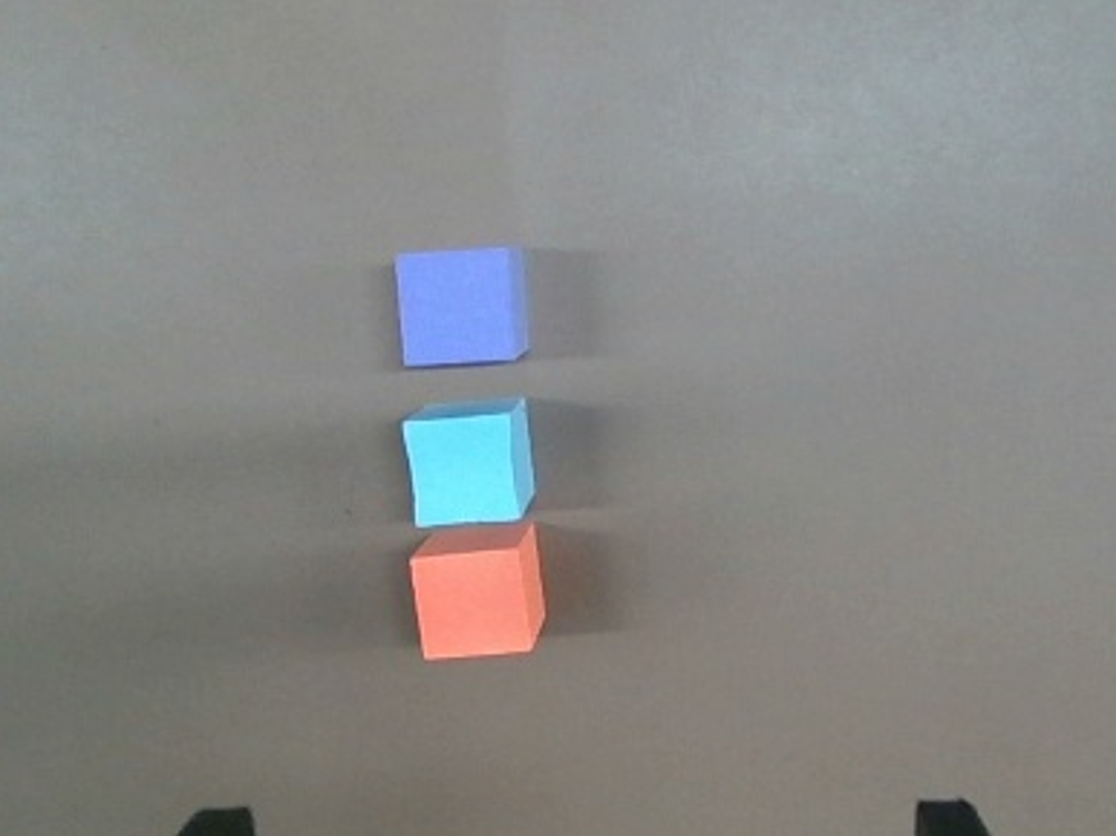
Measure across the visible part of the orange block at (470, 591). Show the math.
True span ≈ 6.9 cm
Edge pixels: (416, 597), (540, 585)
Apparent span = √((540 - 416)² + (597 - 585)²) = 125 px
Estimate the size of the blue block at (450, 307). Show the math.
True span ≈ 6.9 cm
Edge pixels: (398, 311), (525, 303)
Apparent span = √((525 - 398)² + (311 - 303)²) = 127 px
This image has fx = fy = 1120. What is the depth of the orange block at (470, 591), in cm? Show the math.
Depth = focal length × true span / apparent span = 1120 × 6.9 / 125 = 61.8 cm
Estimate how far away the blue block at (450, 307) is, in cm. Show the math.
Depth = focal length × true span / apparent span = 1120 × 6.9 / 127 = 60.9 cm
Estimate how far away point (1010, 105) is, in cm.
63.0
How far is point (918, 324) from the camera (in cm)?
65.4
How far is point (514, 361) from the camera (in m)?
0.667
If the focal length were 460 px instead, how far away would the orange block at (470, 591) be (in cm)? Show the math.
Depth = focal length × true span / apparent span = 460 × 6.9 / 125 = 25.4 cm
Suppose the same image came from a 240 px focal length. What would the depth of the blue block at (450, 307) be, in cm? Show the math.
Depth = focal length × true span / apparent span = 240 × 6.9 / 127 = 13.0 cm
